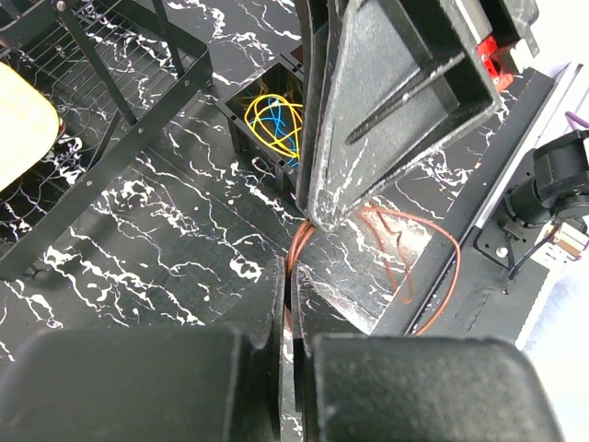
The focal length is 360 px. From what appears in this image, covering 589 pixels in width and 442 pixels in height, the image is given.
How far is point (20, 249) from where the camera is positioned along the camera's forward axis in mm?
413

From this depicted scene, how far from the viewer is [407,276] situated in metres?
0.49

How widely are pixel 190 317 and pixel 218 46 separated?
0.43 meters

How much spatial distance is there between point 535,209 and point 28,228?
2.229 feet

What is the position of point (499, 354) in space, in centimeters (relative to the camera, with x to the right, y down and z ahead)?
(1.9, 1.2, 3.3)

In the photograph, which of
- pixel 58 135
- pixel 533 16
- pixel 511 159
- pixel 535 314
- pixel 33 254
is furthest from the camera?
pixel 511 159

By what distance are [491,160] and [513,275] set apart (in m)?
0.18

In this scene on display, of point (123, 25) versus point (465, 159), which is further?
point (123, 25)

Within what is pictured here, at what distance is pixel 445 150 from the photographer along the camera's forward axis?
0.55 metres

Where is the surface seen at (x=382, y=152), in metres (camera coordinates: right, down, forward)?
(0.034, -0.028, 0.140)

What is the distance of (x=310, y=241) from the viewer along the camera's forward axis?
1.628 ft

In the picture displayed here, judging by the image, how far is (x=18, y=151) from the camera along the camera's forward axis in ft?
1.49

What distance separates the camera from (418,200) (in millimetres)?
524

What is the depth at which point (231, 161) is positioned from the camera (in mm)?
527

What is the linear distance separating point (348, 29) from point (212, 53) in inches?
21.24

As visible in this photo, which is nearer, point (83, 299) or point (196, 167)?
point (83, 299)

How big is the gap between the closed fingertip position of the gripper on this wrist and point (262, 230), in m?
0.35

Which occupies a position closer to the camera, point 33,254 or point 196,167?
point 33,254

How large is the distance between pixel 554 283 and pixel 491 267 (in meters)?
0.09

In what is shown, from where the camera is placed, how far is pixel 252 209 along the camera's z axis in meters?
0.51

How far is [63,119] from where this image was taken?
534 millimetres

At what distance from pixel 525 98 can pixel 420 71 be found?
59.7cm

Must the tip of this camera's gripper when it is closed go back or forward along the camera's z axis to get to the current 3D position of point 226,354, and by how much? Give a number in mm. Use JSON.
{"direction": "back", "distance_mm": 107}

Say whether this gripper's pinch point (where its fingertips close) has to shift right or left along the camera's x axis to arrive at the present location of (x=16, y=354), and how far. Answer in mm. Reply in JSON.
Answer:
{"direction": "left", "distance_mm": 23}

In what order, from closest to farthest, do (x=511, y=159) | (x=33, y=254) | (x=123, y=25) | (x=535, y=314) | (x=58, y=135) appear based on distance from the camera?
(x=33, y=254) < (x=535, y=314) < (x=58, y=135) < (x=511, y=159) < (x=123, y=25)

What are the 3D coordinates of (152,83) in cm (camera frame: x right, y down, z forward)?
(-22.7, -22.3, 56.3)

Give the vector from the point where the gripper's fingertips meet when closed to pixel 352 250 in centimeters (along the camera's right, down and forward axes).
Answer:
(7.9, 1.6, 34.6)
